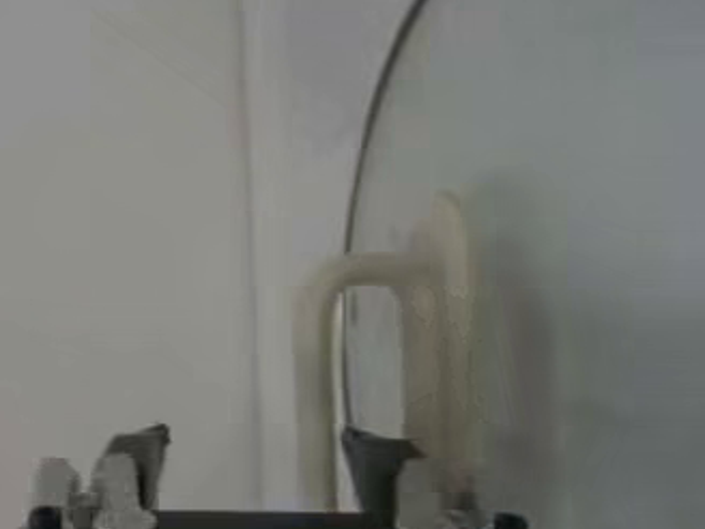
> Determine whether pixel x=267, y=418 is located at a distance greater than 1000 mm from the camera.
No.
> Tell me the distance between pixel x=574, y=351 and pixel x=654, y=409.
29 mm.
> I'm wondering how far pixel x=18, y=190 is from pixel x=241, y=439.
253 mm.
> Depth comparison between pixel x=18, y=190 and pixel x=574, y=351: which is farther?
Pixel x=18, y=190.
